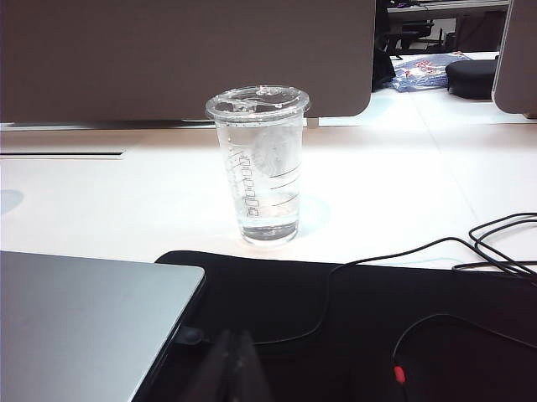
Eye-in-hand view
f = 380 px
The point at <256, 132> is 5.0 inches above the table.
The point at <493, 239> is 0.0 inches above the table.
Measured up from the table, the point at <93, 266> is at 0.9 inches.
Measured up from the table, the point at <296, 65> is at 4.7 inches.
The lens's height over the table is 9.0 inches.
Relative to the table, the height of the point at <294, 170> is 3.1 inches.
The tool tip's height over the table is 6.0 inches.
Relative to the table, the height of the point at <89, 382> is 0.8 inches.
